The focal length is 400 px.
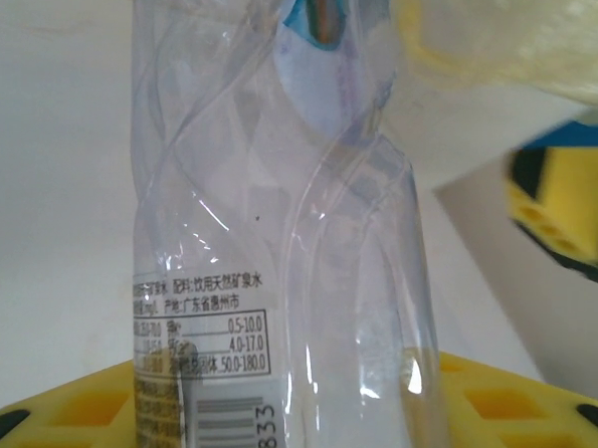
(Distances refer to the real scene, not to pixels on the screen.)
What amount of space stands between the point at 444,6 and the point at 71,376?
0.41 meters

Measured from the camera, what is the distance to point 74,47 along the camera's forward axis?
0.34 metres

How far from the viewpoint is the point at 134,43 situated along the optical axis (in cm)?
38.7

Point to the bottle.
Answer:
(275, 231)

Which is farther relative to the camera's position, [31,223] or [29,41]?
[29,41]

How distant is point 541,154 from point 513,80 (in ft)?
0.68

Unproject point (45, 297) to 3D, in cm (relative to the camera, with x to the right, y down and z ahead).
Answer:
(-15.8, 4.6, 24.4)

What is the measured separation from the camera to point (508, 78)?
0.35 metres

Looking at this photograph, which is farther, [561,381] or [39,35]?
[561,381]

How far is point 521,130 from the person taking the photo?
1.309 feet

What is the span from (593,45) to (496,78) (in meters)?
0.07

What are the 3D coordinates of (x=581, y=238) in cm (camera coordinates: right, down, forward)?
(12.9, 0.7, 17.9)

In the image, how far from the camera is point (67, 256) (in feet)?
0.86

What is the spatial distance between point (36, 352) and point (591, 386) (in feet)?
2.42

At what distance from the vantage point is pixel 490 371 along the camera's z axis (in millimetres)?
76

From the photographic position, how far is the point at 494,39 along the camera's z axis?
33.0 centimetres

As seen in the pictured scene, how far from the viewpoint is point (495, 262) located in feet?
2.18

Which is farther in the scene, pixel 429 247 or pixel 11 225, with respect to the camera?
pixel 429 247
